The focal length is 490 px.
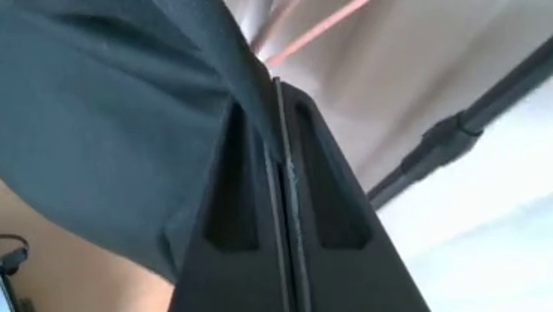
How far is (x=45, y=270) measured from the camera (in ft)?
3.382

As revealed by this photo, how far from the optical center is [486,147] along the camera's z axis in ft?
2.056

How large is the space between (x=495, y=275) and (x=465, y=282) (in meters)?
0.082

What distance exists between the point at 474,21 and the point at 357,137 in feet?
1.196

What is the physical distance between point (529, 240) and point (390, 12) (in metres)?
0.374

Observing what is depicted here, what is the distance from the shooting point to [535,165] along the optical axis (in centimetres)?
64.0

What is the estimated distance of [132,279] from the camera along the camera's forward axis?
3.507 feet

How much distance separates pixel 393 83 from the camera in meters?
0.772

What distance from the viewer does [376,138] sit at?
90.6cm

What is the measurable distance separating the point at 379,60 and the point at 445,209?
0.281m

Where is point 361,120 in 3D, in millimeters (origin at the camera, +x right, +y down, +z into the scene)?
(154, -65, 889)

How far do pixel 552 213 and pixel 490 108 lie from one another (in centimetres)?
40.2

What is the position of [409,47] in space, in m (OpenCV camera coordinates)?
(0.189, -0.155, 0.692)

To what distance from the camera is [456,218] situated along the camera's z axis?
0.856m

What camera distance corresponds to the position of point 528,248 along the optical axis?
2.355 feet

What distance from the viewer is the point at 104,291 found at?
104.6 centimetres

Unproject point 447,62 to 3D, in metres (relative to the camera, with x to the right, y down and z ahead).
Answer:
(0.241, -0.134, 0.694)
